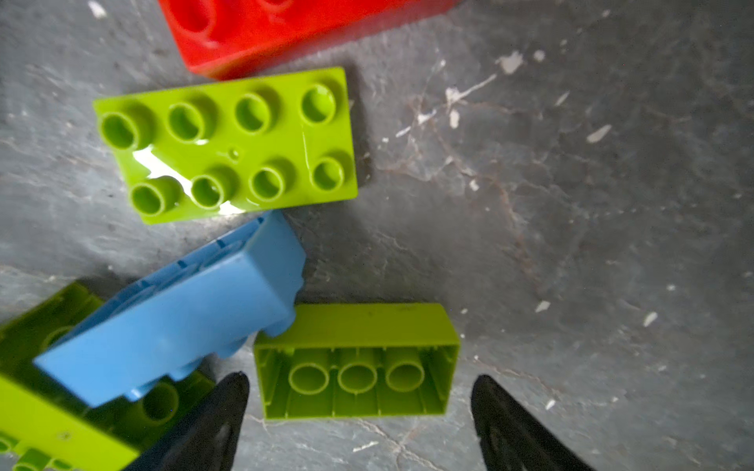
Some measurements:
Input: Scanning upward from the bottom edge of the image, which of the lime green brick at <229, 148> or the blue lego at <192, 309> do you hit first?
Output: the blue lego
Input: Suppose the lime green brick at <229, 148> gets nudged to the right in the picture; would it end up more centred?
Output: yes
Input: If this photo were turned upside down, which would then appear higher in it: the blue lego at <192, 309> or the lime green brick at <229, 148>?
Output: the blue lego
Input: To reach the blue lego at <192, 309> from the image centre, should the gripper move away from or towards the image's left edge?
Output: towards
